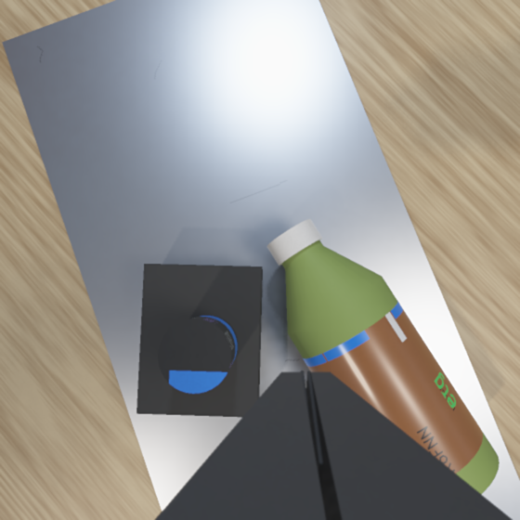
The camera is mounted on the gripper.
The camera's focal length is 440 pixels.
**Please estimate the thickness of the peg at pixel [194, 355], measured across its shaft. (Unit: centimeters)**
3.4 cm

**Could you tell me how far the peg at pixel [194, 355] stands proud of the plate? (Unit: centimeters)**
4.6 cm

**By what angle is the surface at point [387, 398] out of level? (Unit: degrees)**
11°

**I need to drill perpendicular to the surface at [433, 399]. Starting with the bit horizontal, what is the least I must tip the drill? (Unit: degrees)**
65°

